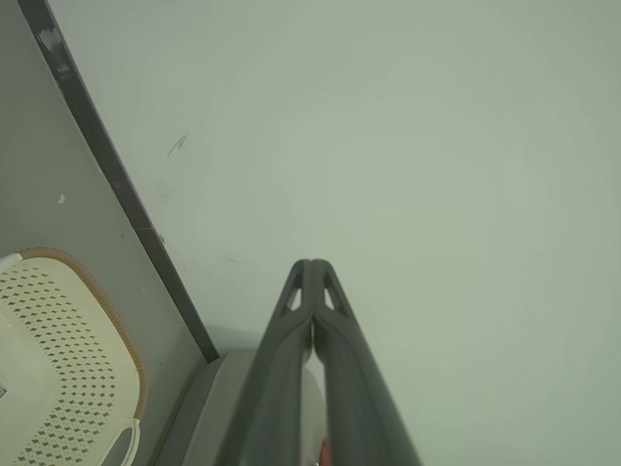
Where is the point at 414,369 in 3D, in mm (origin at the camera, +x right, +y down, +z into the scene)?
(240, 317, 740)

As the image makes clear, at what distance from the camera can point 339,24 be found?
419mm

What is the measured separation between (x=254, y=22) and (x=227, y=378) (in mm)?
656

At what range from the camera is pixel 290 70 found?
45.8 cm

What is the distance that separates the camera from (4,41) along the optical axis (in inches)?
17.41

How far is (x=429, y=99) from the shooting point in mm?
447

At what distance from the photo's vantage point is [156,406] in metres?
0.677

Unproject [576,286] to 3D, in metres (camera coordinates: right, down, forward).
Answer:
(0.489, 0.099, 0.568)

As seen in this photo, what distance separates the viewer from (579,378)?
2.273 ft

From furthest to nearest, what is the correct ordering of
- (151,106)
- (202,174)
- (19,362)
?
(202,174), (151,106), (19,362)

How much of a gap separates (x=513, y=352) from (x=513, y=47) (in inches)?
23.44

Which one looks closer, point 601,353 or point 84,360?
point 84,360

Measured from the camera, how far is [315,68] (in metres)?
0.453

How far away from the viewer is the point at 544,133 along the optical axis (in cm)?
44.7

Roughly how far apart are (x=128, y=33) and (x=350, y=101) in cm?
33.8

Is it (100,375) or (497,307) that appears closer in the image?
(100,375)

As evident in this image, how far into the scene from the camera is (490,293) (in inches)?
23.78

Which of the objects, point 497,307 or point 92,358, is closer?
point 92,358

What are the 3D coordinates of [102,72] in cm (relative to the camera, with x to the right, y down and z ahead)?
(-32.2, -24.8, 48.1)

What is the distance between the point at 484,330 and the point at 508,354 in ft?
0.294

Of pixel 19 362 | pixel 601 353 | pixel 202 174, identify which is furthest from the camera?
pixel 601 353

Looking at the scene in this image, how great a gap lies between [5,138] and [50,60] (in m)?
0.145

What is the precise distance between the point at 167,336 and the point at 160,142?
17.14 inches
